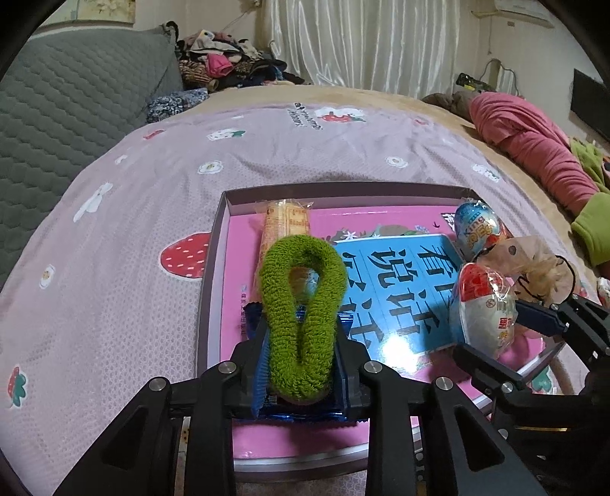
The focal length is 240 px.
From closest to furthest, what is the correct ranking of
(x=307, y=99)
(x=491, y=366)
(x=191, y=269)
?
1. (x=491, y=366)
2. (x=191, y=269)
3. (x=307, y=99)

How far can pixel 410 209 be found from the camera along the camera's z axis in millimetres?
244

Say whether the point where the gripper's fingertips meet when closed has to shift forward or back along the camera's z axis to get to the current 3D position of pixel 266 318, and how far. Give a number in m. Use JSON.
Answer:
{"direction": "back", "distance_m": 0.019}

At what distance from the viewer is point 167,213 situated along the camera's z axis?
0.758ft

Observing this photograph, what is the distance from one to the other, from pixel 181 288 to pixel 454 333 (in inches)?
8.09

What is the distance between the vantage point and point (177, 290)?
0.172m

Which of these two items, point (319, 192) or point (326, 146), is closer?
point (319, 192)

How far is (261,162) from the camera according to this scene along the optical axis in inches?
11.55

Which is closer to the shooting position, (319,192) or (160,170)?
(319,192)

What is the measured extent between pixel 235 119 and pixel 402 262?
0.491m

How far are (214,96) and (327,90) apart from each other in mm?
579

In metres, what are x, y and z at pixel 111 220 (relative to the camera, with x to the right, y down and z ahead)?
(-0.241, -0.052, 0.224)

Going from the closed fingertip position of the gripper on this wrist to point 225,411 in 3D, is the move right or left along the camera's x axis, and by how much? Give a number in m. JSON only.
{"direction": "left", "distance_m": 0.024}

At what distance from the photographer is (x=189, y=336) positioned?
14.8cm

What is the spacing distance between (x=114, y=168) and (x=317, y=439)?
1.660 ft

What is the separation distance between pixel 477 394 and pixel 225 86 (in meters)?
1.689

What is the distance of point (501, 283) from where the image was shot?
11.3 centimetres

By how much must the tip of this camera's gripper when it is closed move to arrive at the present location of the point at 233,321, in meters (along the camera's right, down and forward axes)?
(-0.047, 0.007, 0.026)

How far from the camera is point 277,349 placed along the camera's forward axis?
0.098 meters

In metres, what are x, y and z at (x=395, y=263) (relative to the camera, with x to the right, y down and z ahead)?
(0.082, 0.002, 0.193)

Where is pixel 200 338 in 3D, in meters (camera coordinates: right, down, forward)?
(-0.058, 0.045, 0.123)

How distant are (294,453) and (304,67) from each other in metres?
2.374

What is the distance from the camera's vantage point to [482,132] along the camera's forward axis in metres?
0.564

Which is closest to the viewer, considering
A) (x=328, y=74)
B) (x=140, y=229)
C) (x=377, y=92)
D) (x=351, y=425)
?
(x=351, y=425)

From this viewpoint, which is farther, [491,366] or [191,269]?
[191,269]

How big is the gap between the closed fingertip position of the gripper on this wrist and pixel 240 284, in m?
0.067

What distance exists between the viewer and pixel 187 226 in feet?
0.721
